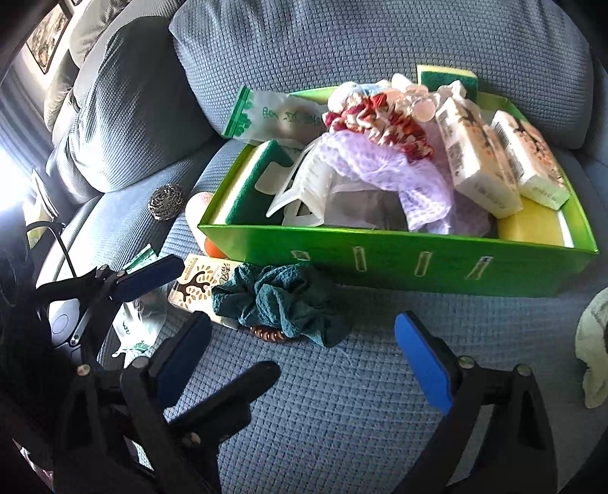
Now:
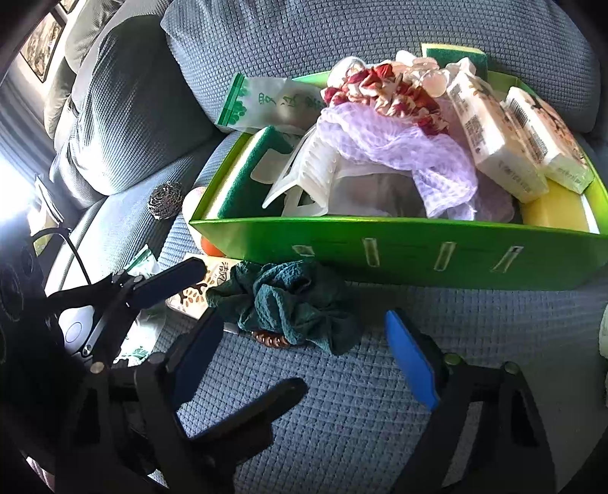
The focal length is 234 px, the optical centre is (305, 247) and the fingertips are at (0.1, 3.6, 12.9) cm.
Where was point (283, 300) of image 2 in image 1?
[282, 298]
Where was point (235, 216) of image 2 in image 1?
[241, 223]
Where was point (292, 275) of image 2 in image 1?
[290, 276]
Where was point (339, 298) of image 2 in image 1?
[330, 298]
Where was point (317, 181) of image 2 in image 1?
[315, 195]
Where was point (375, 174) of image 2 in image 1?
[366, 190]
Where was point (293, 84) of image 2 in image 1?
[295, 100]
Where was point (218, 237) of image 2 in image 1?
[221, 240]
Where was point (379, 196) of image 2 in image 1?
[369, 210]
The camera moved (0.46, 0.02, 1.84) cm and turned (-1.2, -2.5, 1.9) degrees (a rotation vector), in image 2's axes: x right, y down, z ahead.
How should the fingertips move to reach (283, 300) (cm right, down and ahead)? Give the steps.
Match in image 1: (282, 298)
Lens distortion: small
Without the rotation = (282, 298) rotated by (1.2, 2.5, -1.9) degrees = (294, 293)
Parallax in x = 294 - 283 = 11 px
Pixels from centre = 294 - 305 = -11 px
Depth = (focal length * move right - pixels from centre * move ahead) / parallax = (234 * 0.46 - (-11) * 1.84) / 11 = (107.64 - (-20.24)) / 11 = 127.88 / 11 = 11.6 cm
Right of the camera = (x - centre x) * depth / focal length = (283 - 305) * 11.6 / 234 = -1.1 cm
Down from the camera = (y - centre y) * depth / focal length = (300 - 247) * 11.6 / 234 = 2.6 cm
Offset = (right, down, depth) - fingertips = (-1.1, 2.6, 11.6) - (0.1, 3.6, 12.9) = (-1.2, -1.0, -1.3) cm
If I closed now, would that point be between the fingertips? maybe
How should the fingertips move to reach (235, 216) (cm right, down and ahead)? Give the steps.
Match in image 1: (241, 223)
Lens distortion: small
Without the rotation = (241, 223) rotated by (1.2, 2.5, -1.9) degrees = (251, 220)
Parallax in x = 251 - 235 = 16 px
Pixels from centre = 251 - 305 = -54 px
Depth = (focal length * move right - pixels from centre * move ahead) / parallax = (234 * 0.46 - (-54) * 1.84) / 16 = (107.64 - (-99.36)) / 16 = 207 / 16 = 12.9 cm
Right of the camera: about -4.0 cm
Down from the camera: about -1.8 cm
Offset = (right, down, depth) - fingertips = (-4.0, -1.8, 12.9) - (0.1, 3.6, 12.9) = (-4.1, -5.4, 0.0) cm
If I closed now, would that point be between the fingertips? no
